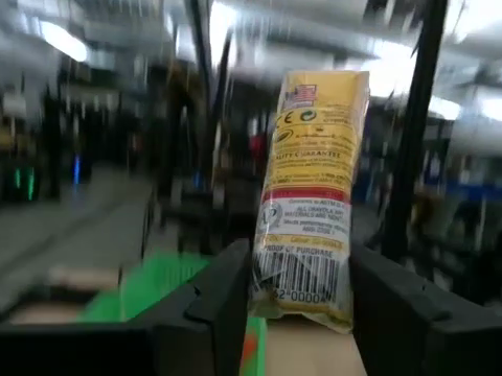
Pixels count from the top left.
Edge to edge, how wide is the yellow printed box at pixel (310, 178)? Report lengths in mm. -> 26 millimeters or so.
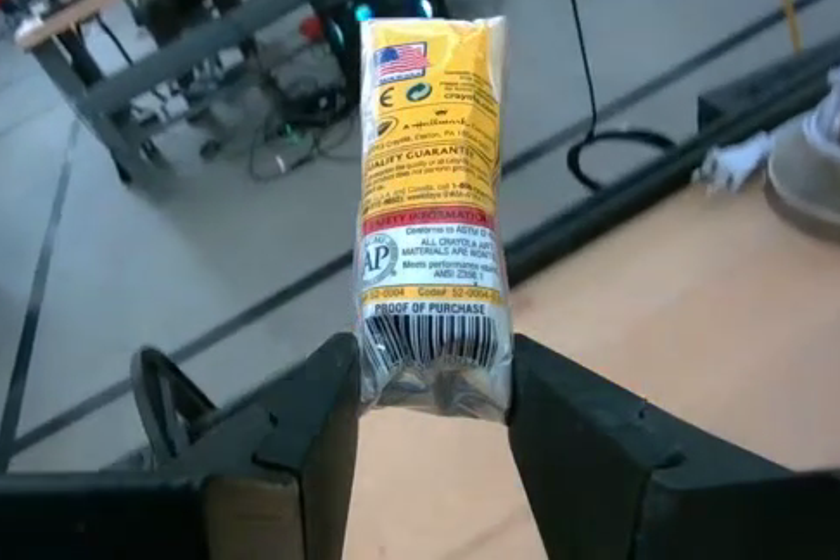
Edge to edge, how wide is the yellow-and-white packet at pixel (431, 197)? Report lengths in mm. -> 26 millimeters or so.
